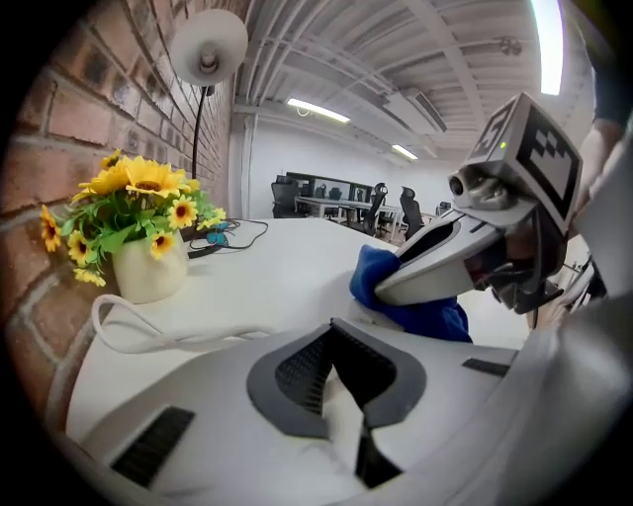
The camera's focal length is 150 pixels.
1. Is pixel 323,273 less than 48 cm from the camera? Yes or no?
Yes
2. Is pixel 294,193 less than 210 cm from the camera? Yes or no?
No
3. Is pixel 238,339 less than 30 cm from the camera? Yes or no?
Yes
